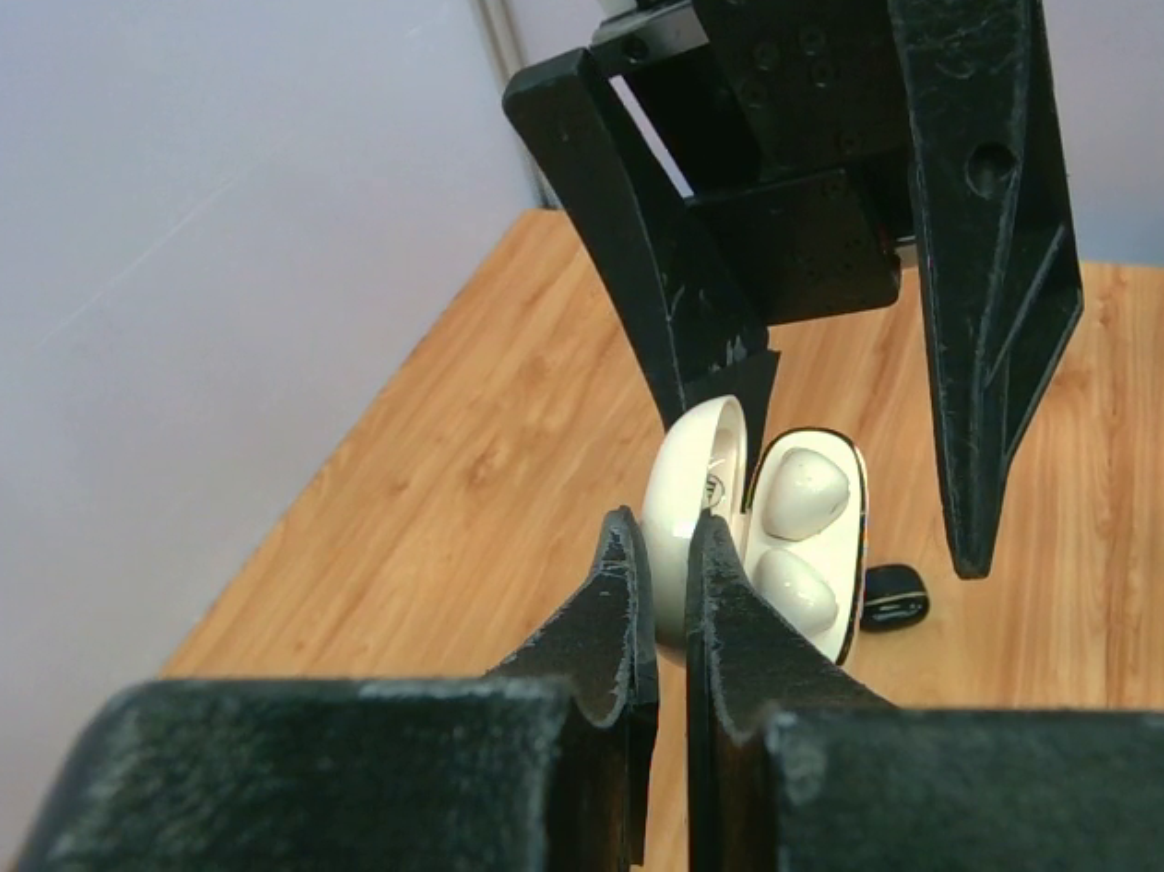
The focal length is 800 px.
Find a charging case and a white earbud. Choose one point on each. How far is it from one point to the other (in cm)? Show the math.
Charging case: at (698, 471), depth ≈ 14.1 cm
White earbud: at (807, 498), depth ≈ 14.6 cm
Gap across the image ≈ 2.1 cm
Depth gap = 14.6 - 14.1 = 0.5 cm
Distance = √(gap across the image² + depth gap²) = √(2.1² + 0.5²) = 2.2 cm
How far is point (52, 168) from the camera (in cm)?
47.3
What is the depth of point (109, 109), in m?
0.497
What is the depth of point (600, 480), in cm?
65.1
